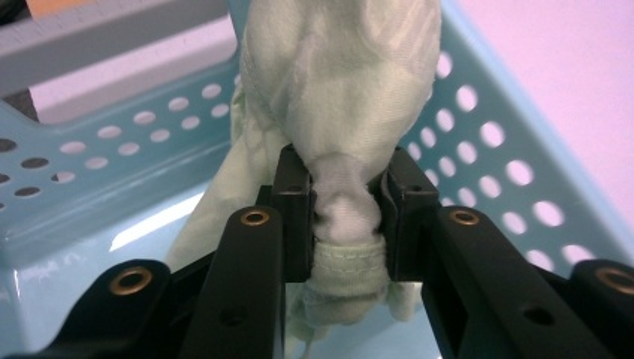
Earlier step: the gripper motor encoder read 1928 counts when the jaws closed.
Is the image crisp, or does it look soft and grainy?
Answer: It looks somewhat soft and grainy, with the background out of focus.
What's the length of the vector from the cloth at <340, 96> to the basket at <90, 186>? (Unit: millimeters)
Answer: 139 mm
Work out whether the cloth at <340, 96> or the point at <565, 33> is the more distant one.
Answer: The point at <565, 33>
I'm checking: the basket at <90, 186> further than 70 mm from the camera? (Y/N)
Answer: Y
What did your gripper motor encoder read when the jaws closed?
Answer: It read 1928 counts.
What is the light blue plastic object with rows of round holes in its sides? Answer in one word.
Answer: Basket
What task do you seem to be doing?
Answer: I seem to be moving a pale cloth into or out of a light blue plastic basket.
